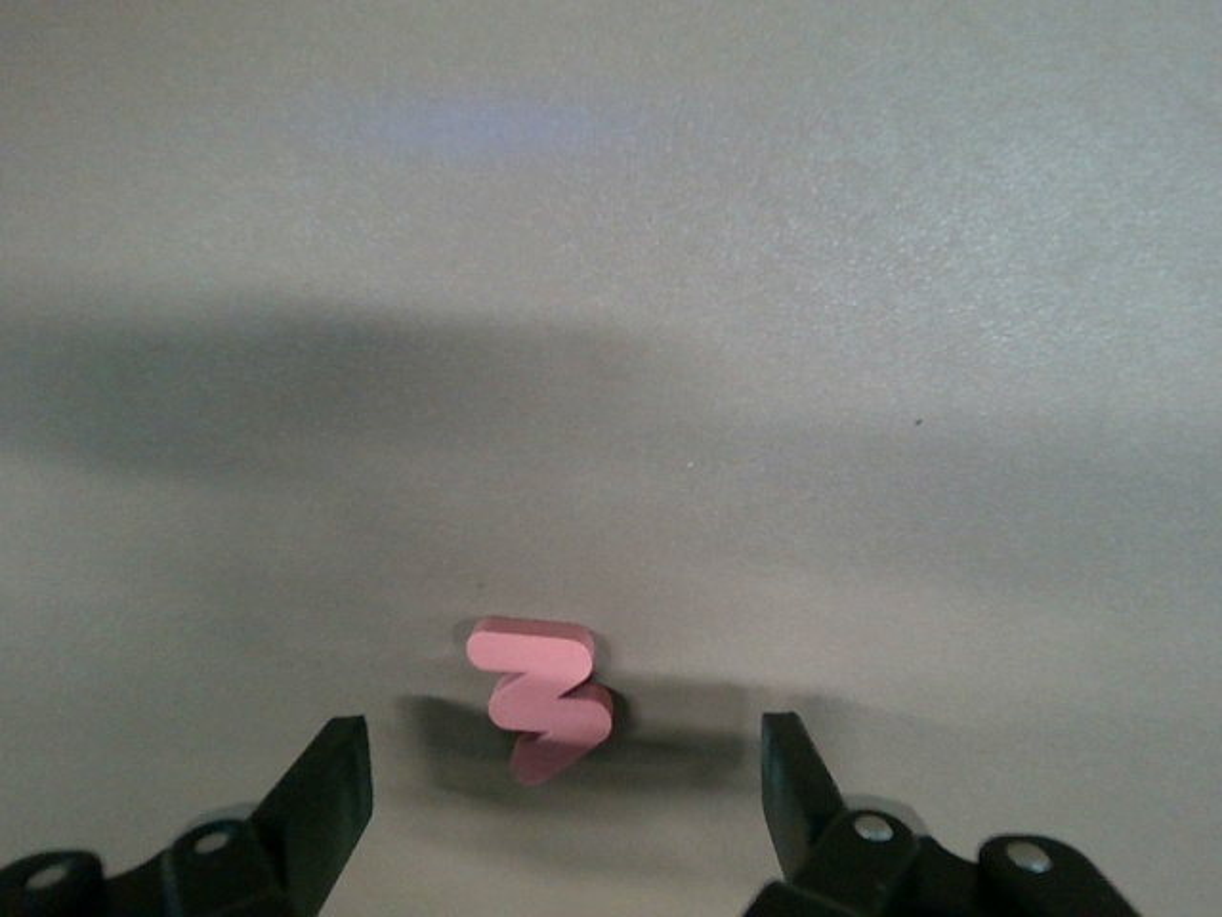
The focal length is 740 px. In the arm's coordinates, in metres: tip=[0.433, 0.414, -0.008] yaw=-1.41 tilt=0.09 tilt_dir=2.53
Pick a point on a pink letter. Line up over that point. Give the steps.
Pink letter: pixel (545, 658)
Spot straight below the gripper: (566, 730)
Offset right in the picture ≈ -0.003 m
Offset up in the picture ≈ 0.022 m
Picture right, in the arm's axes = (cos(yaw), sin(yaw)) = (cos(-1.41), sin(-1.41)) = (0.160, -0.987)
Picture up, in the arm's axes = (-sin(yaw), cos(yaw)) = (0.987, 0.160)
Move = offset right × picture right + offset up × picture up = -0.003 × (0.160, -0.987) + 0.022 × (0.987, 0.160) = (0.021, 0.006) m
Goal = tip + move = (0.433, 0.414) + (0.021, 0.006) = (0.454, 0.420) m
Distance to move = √(0.021² + 0.006²) = 0.022 m
Lined up before moving (within 0.02 m)? 0.022 ≥ 0.02, so no
